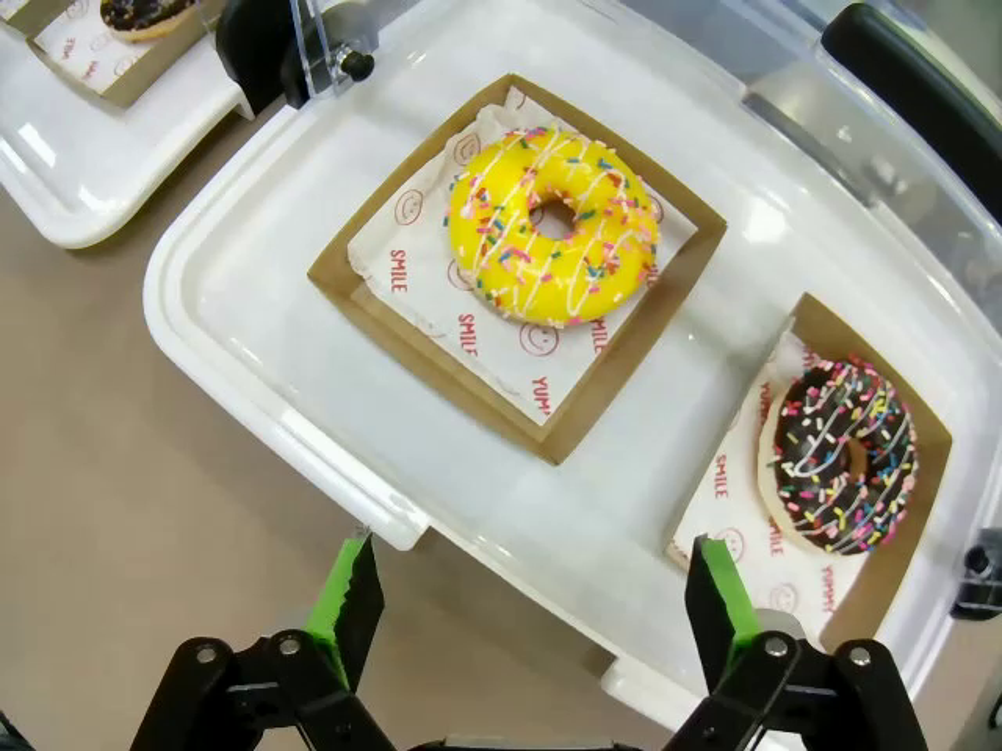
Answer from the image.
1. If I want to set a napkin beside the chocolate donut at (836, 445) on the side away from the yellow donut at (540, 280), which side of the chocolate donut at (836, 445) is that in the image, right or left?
Right.
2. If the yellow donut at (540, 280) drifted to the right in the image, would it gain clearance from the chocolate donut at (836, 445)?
No.
